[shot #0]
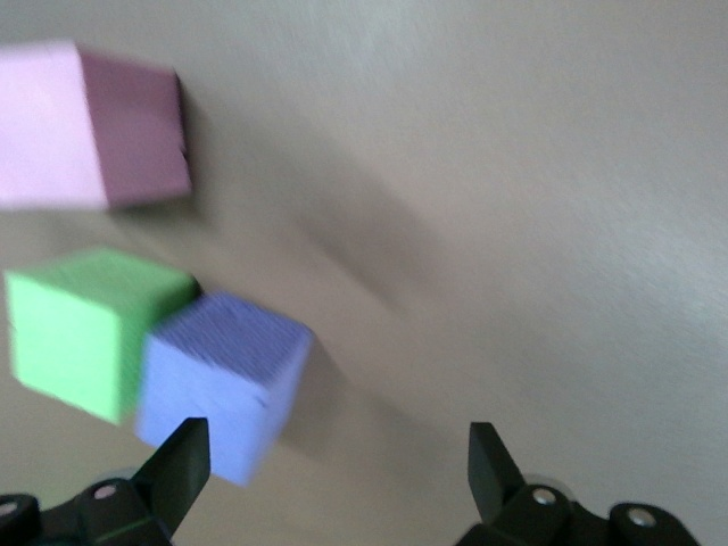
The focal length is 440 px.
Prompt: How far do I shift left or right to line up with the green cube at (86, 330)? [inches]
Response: 4.7 inches to the left

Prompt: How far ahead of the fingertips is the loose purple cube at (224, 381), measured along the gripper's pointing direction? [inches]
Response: 1.3 inches

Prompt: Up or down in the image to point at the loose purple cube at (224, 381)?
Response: up

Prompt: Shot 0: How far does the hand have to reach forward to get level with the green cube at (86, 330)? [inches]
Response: 1.6 inches

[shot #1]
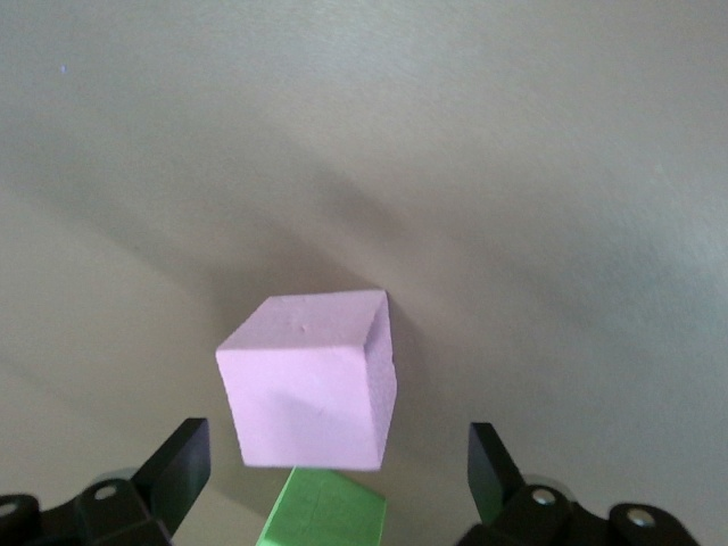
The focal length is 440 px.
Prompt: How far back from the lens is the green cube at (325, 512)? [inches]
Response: 9.5 inches

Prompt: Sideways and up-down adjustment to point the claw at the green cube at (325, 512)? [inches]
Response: 0.5 inches to the left / 2.9 inches down

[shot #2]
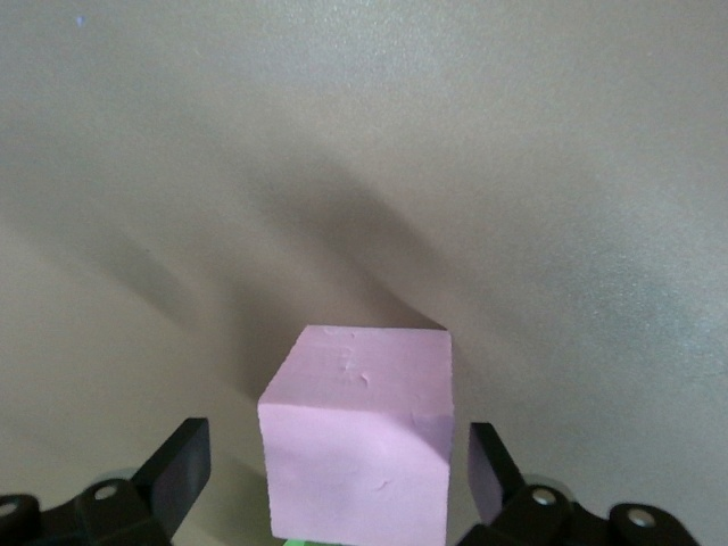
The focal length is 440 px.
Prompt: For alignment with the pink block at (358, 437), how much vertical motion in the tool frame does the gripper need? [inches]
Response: 0.5 inches up

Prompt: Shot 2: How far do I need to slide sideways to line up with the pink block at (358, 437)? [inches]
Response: 0.3 inches to the right

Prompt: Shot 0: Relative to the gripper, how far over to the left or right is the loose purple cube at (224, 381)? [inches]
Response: 2.1 inches to the left

